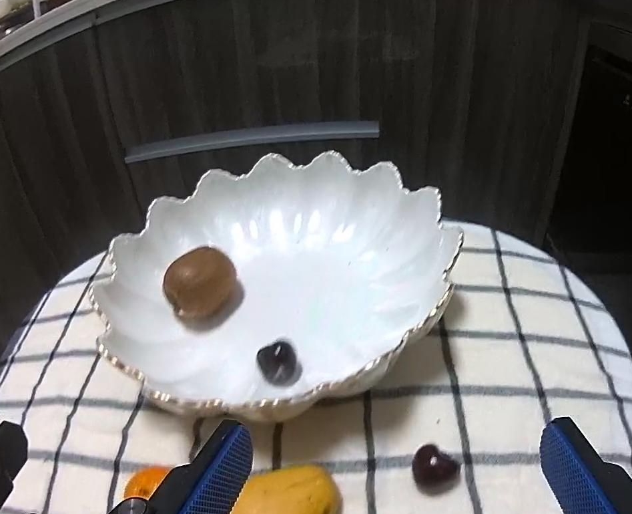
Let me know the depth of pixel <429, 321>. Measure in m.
0.23 m
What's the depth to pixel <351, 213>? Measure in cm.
40 cm
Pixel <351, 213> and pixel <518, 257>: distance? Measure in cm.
17 cm
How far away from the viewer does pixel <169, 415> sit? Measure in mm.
276 mm
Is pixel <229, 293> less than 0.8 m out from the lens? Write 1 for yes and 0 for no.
1
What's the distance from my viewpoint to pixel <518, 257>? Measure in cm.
36 cm
